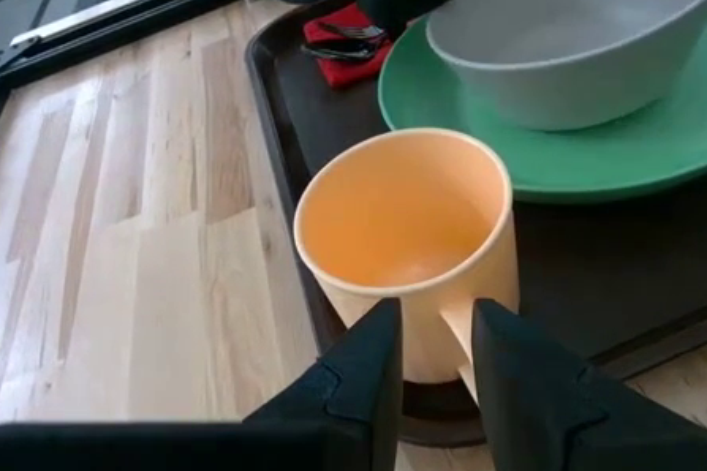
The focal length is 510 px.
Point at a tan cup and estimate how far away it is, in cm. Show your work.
Pixel: (405, 203)
Opposite edges: (397, 131), (414, 380)
Size in pixels = √((414 - 397)² + (380 - 131)²) = 250 px
Real size ≈ 11.0 cm
Distance = focal length × real size / size in pixels = 510 × 11.0 / 250 = 22.4 cm
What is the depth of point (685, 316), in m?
0.24
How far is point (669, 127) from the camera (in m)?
0.31
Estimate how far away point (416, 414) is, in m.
0.23
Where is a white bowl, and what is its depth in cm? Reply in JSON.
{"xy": [563, 35], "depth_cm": 37.7}
